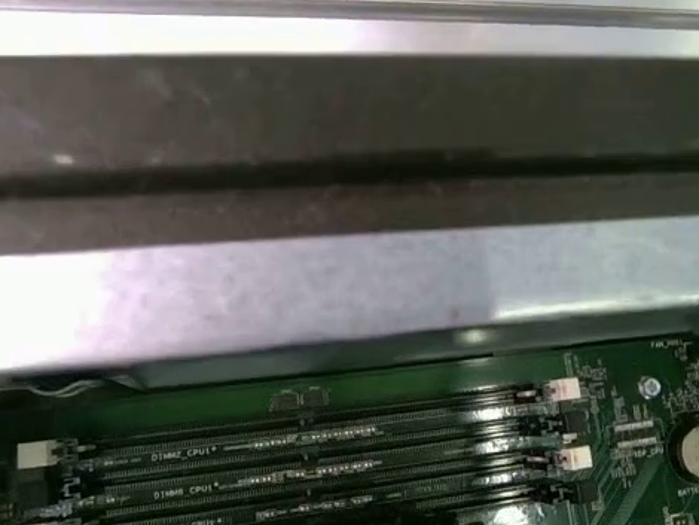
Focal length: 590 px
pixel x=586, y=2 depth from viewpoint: 25.6 cm
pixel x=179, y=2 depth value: 23.2 cm
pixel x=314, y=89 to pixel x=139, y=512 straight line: 16.0 cm
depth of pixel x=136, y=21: 22.8 cm
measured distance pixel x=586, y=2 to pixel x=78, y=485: 26.5 cm
